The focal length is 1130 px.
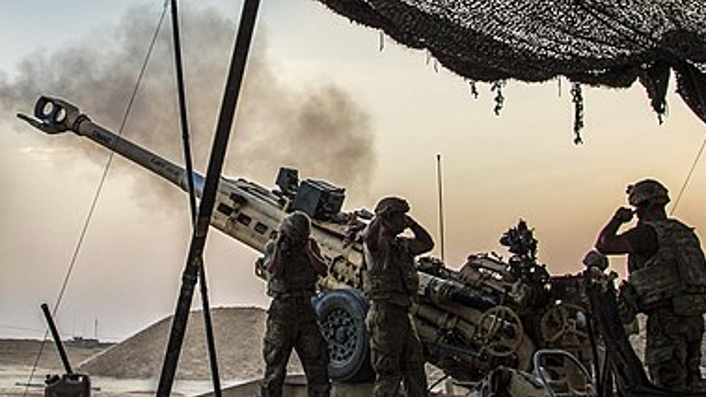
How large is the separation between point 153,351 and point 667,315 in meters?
16.3

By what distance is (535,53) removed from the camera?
6724mm

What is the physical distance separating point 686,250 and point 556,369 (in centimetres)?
225

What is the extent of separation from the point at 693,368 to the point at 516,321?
1.88 m

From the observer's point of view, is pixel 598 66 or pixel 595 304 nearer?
pixel 595 304

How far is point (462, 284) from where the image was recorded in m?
9.16

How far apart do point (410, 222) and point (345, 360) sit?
1567 millimetres

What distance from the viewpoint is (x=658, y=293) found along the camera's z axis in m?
7.00

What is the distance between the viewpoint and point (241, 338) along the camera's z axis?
24558 millimetres

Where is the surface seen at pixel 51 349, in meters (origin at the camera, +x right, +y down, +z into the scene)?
(-7.72, 3.87, 28.49)

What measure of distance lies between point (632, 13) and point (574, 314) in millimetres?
3567

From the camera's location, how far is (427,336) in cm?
917

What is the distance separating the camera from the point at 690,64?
6.77 meters

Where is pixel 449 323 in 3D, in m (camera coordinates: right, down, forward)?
(0.75, 0.99, 9.15)

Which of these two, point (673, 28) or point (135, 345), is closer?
point (673, 28)

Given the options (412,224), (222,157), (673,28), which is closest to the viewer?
(222,157)

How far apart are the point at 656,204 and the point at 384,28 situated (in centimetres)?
200

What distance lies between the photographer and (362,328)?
9.34 metres

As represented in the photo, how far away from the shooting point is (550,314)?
9.00 meters

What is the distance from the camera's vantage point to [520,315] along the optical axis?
29.5 feet

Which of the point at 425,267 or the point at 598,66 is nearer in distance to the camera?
the point at 598,66

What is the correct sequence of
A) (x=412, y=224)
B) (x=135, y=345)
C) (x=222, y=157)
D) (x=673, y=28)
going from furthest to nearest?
(x=135, y=345) → (x=412, y=224) → (x=673, y=28) → (x=222, y=157)

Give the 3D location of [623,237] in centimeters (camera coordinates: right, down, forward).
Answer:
(154, 22, 678)
